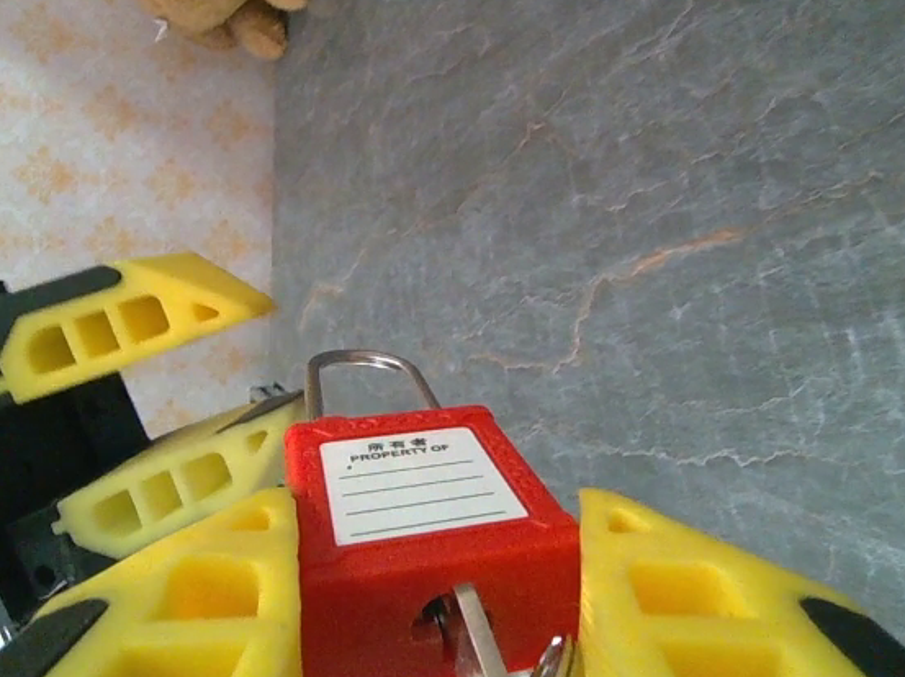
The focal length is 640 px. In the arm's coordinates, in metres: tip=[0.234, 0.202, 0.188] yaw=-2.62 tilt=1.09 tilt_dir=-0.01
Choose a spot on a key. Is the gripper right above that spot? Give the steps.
Key: pixel (472, 636)
Going straight down, the gripper lands at: (451, 527)
Error right in the picture ~ 0.016 m
Error up in the picture ~ -0.006 m
Picture right, in the arm's axes = (cos(yaw), sin(yaw)) = (cos(-2.62), sin(-2.62)) = (-0.867, -0.498)
Picture up, in the arm's axes = (-sin(yaw), cos(yaw)) = (0.498, -0.867)
Move = error right * picture right + error up * picture up = 0.016 * (-0.867, -0.498) + (-0.006) * (0.498, -0.867) = (-0.017, -0.003) m
New position = tip + move = (0.234, 0.202) + (-0.017, -0.003) = (0.217, 0.199) m
Length of the move = sqrt((-0.017)**2 + (-0.003)**2) = 0.017 m
Lined up (within 0.02 m)? 0.017 < 0.02, so yes
